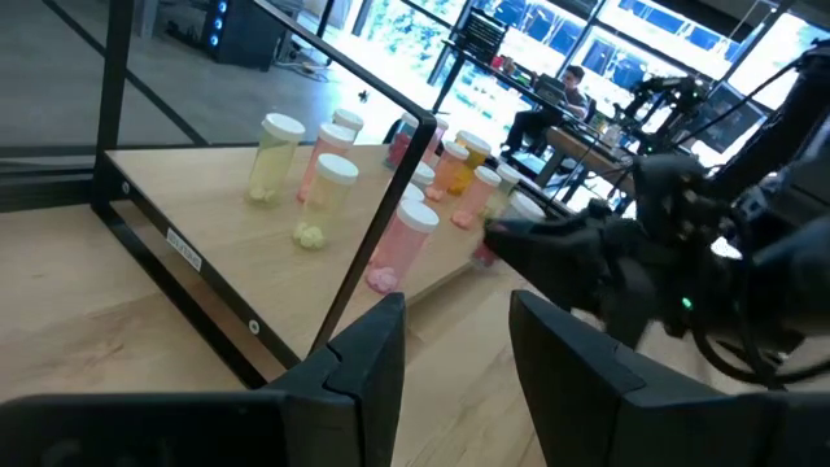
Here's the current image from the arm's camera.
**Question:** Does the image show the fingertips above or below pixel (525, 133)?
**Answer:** Below.

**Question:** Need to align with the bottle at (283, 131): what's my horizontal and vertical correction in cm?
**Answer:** Left 10.2 cm, up 2.6 cm.

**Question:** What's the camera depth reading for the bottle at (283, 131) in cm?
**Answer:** Approx. 28.1 cm.

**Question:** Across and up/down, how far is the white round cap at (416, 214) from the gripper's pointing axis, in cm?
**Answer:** Left 1.2 cm, down 2.1 cm.

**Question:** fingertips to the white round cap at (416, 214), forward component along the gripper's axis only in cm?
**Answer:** Approx. 15.7 cm.

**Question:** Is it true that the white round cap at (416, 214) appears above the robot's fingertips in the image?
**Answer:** Yes.

